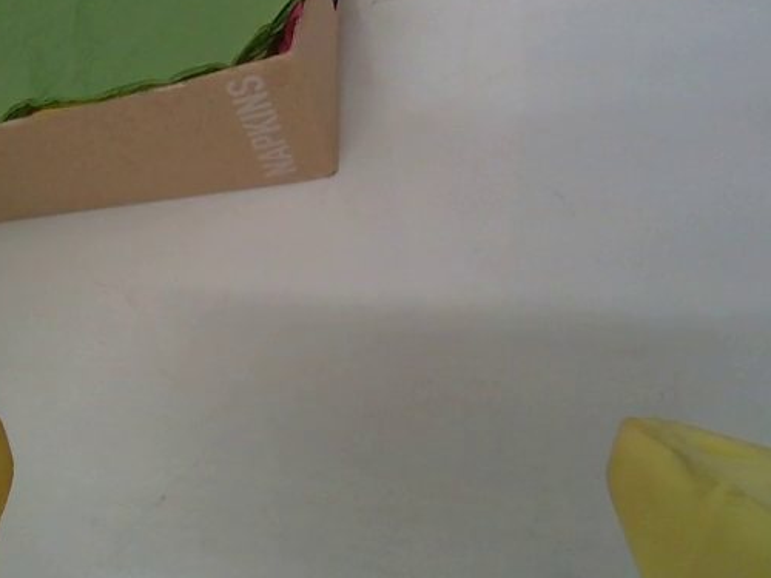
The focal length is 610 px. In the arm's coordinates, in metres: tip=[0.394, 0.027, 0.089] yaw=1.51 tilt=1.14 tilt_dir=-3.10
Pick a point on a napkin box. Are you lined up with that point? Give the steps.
Napkin box: pixel (119, 125)
Spot straight below the gripper: (375, 545)
Offset right in the picture ≈ -0.076 m
Offset up in the picture ≈ 0.128 m
Picture right, in the arm's axes = (cos(yaw), sin(yaw)) = (cos(1.51), sin(1.51)) = (0.061, 0.998)
Picture up, in the arm's axes = (-sin(yaw), cos(yaw)) = (-0.998, 0.061)
Move = offset right × picture right + offset up × picture up = -0.076 × (0.061, 0.998) + 0.128 × (-0.998, 0.061) = (-0.132, -0.068) m
Goal = tip + move = (0.394, 0.027) + (-0.132, -0.068) = (0.262, -0.041) m
Distance to move = √((-0.132)² + (-0.068)²) = 0.148 m
Lined up (within 0.02 m)? 0.148 ≥ 0.02, so no
